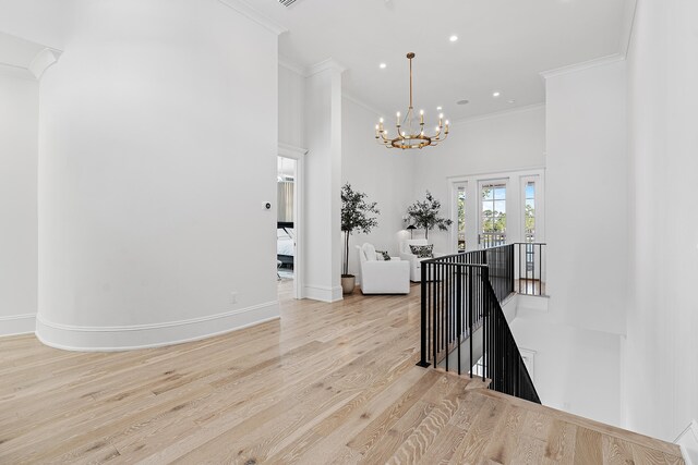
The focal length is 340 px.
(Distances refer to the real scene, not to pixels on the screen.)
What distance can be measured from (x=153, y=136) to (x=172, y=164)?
313 mm

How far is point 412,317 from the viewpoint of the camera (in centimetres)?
443

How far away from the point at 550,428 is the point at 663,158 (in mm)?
2088

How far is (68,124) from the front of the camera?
3.22 meters

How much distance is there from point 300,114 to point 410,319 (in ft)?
12.1

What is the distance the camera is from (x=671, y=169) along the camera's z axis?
2.22 meters

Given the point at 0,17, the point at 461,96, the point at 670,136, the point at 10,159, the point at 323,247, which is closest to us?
the point at 670,136

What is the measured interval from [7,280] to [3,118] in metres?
1.76

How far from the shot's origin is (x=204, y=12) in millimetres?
3633

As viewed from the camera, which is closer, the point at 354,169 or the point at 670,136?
the point at 670,136

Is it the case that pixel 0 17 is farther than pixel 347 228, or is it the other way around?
pixel 347 228

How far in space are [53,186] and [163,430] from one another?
283 centimetres

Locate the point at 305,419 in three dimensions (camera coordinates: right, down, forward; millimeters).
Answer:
(-258, 1125, 2010)

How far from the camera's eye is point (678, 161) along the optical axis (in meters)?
2.01

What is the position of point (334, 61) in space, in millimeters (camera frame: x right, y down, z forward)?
(-233, -2710, 5305)

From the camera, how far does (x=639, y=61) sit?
3479mm

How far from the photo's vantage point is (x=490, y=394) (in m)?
2.29

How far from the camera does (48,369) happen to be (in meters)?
2.75

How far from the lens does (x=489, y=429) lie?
1904 mm

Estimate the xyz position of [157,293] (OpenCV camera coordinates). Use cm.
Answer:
(-189, 60, 331)

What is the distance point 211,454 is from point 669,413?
282 cm

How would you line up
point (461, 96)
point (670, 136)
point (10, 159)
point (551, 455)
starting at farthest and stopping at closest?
point (461, 96) → point (10, 159) → point (670, 136) → point (551, 455)

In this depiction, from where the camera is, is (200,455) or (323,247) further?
(323,247)
